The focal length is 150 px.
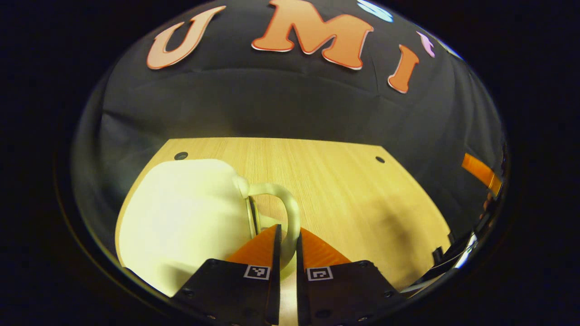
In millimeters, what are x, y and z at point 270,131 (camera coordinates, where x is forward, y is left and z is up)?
(559, 77, 153)

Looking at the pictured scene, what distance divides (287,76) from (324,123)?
263mm

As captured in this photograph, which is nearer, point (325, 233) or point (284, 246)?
point (284, 246)

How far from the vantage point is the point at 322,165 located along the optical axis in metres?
0.52

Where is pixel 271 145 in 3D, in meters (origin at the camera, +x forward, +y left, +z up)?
(0.575, 0.072, 0.091)

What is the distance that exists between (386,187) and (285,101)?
513mm

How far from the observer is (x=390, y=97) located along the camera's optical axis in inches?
18.01

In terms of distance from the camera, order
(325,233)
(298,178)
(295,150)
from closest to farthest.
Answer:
(325,233) → (298,178) → (295,150)

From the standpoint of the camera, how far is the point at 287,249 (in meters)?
0.11

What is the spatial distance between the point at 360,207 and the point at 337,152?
0.30 m

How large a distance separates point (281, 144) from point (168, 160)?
0.48 m

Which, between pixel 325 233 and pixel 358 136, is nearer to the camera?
pixel 325 233

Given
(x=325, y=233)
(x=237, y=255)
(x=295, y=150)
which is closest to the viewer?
(x=237, y=255)

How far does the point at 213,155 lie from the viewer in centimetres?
48.4

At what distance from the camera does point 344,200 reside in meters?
0.39

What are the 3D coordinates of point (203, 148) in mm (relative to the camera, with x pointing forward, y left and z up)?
(504, 343, 75)

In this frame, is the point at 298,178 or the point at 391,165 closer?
the point at 298,178

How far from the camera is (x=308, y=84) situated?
41.9 centimetres

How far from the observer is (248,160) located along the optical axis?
0.49 metres

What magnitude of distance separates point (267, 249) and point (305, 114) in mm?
519

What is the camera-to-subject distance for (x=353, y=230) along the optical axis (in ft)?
0.98

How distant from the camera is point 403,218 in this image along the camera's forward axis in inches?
13.00

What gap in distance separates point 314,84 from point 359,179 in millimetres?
411
